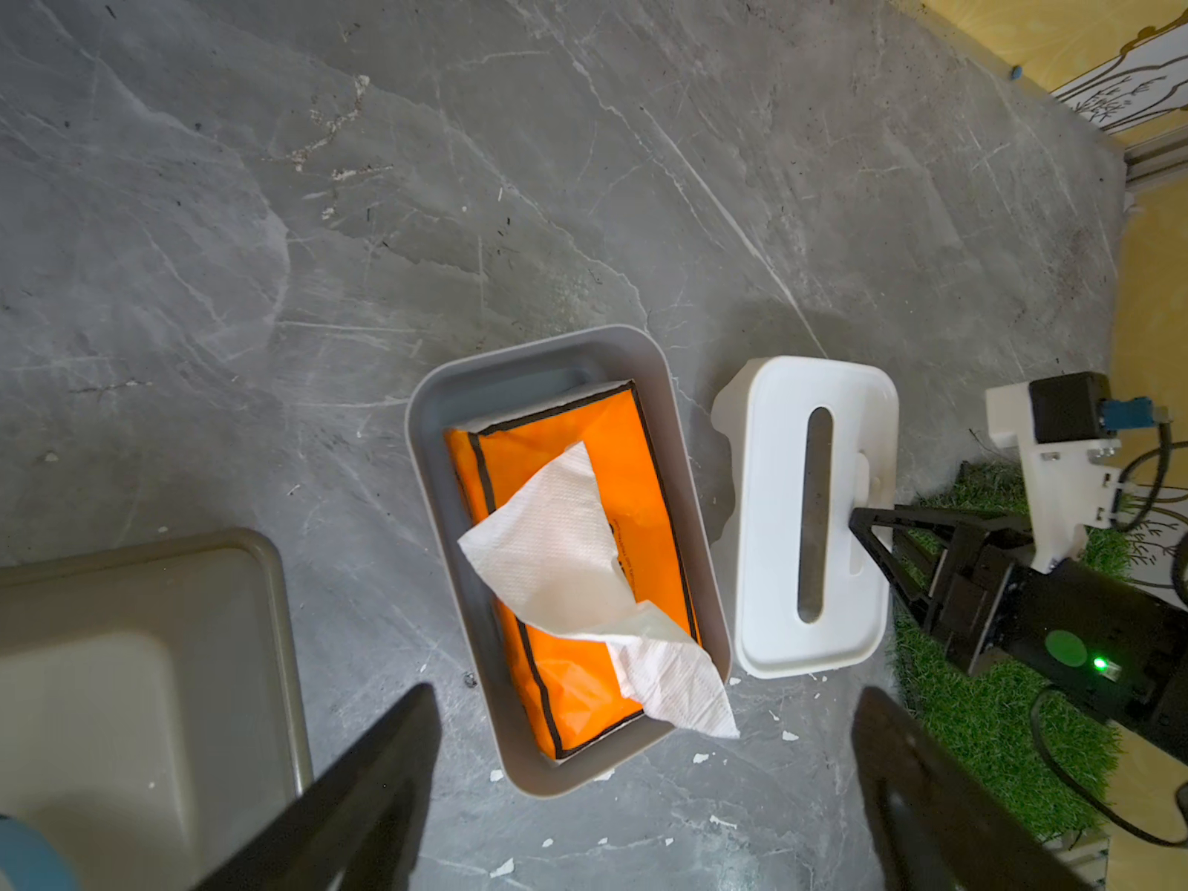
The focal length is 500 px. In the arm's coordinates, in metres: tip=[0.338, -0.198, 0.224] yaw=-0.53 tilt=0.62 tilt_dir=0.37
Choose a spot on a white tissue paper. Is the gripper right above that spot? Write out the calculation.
White tissue paper: at (543, 555)
Spot straight below the gripper: (528, 576)
Gap right in the picture ≈ 0.007 m
Gap up in the picture ≈ 0.005 m
Picture right, in the arm's axes = (cos(yaw), sin(yaw)) = (cos(-0.53), sin(-0.53)) = (0.863, -0.506)
Picture up, in the arm's axes = (-sin(yaw), cos(yaw)) = (0.506, 0.863)
Move = gap right × picture right + gap up × picture up = 0.007 × (0.863, -0.506) + 0.005 × (0.506, 0.863) = (0.009, 0.001) m
Target = tip + move = (0.338, -0.198) + (0.009, 0.001) = (0.347, -0.197) m
Distance to move = √(0.009² + 0.001²) = 0.009 m
Lined up (within 0.02 m)? 0.009 < 0.02, so yes
